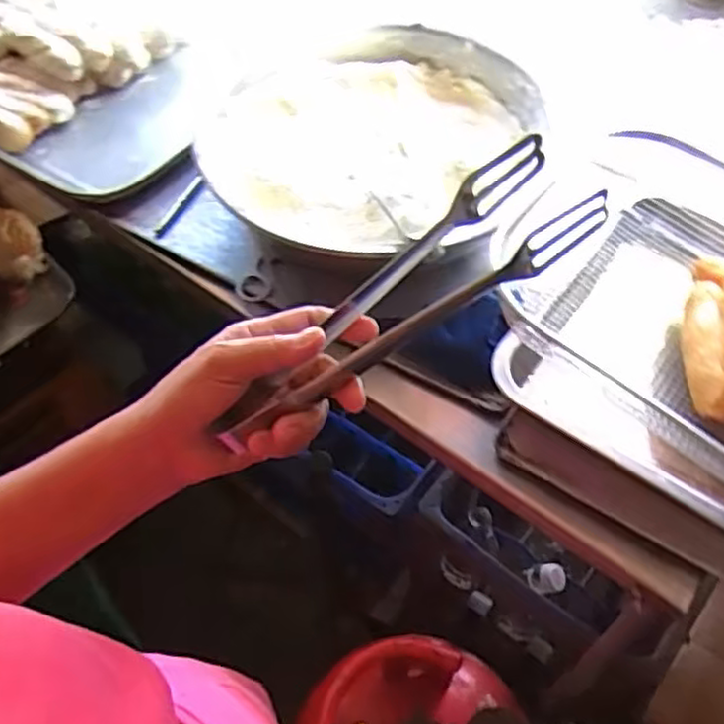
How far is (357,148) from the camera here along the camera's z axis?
0.678 m

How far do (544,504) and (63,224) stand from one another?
733 mm

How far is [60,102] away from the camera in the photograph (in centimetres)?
71.8

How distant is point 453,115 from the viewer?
71.7cm

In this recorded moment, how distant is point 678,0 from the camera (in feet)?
7.087

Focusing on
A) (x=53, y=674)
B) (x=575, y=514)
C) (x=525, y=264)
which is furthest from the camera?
(x=575, y=514)

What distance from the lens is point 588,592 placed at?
0.926m

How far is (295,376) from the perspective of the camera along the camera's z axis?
1.292ft

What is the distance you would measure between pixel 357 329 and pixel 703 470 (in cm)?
30.4

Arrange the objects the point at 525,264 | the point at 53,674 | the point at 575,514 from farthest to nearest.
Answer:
1. the point at 575,514
2. the point at 525,264
3. the point at 53,674

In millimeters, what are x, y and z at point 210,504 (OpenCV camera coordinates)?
(-255, 239, 1215)

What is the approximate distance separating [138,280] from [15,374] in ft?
0.875

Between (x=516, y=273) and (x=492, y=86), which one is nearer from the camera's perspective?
(x=516, y=273)

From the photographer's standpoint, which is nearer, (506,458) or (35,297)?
(506,458)

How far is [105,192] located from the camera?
67.3 cm

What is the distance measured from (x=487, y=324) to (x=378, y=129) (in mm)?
230

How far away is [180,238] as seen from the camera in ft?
2.244

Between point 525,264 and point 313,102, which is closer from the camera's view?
point 525,264

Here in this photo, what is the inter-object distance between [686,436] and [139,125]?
24.49 inches

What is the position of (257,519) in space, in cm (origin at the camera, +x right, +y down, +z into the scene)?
(-17.7, 26.7, 122.7)

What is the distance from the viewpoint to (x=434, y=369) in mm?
589

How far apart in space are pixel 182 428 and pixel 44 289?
630 millimetres

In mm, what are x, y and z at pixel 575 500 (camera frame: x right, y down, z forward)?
(161, 104, 542)
